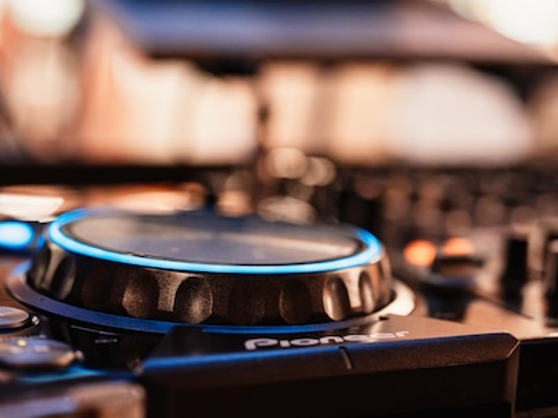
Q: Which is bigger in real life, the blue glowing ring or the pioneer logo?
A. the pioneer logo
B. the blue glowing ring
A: B. the blue glowing ring
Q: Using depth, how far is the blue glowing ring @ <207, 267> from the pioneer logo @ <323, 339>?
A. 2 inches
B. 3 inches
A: B. 3 inches
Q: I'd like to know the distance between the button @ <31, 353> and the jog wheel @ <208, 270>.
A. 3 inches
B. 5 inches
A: B. 5 inches
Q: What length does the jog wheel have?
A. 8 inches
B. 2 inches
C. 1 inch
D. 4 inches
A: A. 8 inches
